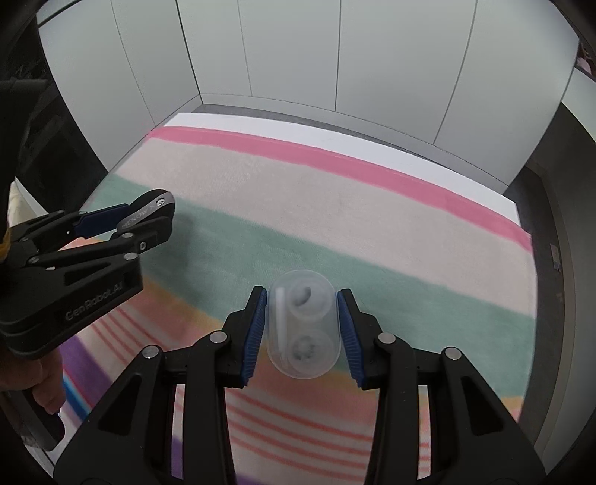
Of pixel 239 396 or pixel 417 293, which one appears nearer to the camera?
pixel 239 396

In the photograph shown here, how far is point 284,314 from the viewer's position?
0.109 metres

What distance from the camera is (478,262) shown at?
169 mm

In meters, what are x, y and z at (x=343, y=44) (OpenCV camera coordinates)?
(0.172, -0.738, 0.650)

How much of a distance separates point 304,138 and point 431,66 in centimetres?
75.1

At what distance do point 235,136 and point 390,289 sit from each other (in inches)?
9.67

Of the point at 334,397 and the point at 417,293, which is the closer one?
the point at 334,397

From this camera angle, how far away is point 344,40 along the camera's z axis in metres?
0.633

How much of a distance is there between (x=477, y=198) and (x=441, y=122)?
2.505 feet

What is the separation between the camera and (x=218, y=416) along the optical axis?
0.136 ft

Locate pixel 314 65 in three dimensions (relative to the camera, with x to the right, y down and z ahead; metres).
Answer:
(0.067, -0.724, 0.785)

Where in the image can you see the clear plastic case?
(304, 325)

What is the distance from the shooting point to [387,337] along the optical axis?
2.81 inches

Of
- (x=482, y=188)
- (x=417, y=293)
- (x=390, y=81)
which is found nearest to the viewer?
(x=417, y=293)

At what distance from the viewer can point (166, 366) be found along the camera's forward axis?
6.0 cm

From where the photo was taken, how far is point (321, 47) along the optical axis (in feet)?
2.278

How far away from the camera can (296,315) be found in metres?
0.108

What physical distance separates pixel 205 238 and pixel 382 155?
0.674 feet
